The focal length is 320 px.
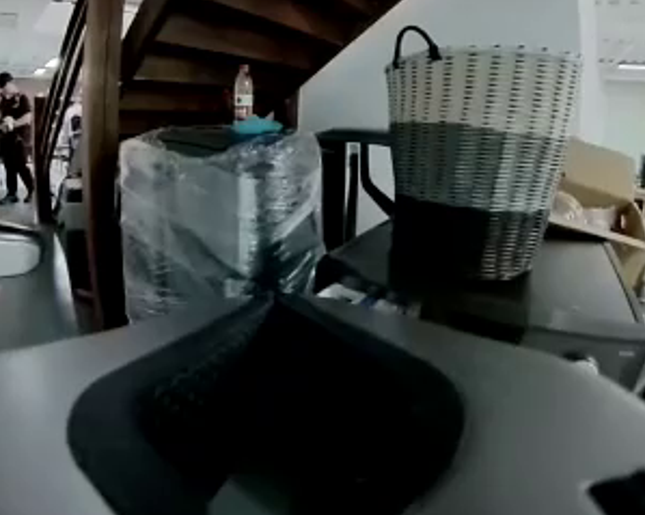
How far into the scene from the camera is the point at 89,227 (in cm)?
145.8

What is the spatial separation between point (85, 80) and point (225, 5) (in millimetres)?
796

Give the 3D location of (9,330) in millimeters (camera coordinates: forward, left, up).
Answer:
(1412, 1663, -551)

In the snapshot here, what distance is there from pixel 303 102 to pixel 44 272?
2.391 metres

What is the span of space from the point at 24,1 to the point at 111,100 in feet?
11.837

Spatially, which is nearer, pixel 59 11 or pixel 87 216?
pixel 87 216

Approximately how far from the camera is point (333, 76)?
80.11 inches

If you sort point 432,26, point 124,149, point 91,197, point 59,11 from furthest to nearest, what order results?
point 59,11
point 432,26
point 91,197
point 124,149

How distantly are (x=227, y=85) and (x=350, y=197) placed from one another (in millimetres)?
1019

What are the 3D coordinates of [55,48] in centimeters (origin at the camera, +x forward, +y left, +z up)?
(329.2, 415.6, 292.8)

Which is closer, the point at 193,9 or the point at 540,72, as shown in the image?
the point at 540,72

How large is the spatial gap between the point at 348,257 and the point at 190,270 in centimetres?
52.4

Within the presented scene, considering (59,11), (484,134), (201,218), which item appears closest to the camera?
(484,134)

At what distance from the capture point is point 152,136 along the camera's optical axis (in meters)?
0.950

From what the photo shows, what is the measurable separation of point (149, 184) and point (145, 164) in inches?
2.74

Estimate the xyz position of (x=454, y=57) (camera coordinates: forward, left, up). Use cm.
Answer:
(47.3, -23.8, 32.3)

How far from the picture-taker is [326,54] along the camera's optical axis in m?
1.953

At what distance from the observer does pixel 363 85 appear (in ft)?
6.359

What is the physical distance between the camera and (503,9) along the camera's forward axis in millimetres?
1324

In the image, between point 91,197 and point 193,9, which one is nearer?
point 193,9

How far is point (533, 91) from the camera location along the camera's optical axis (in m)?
0.451

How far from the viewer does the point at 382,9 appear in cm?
162.7

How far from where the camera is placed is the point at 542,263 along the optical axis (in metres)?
0.708
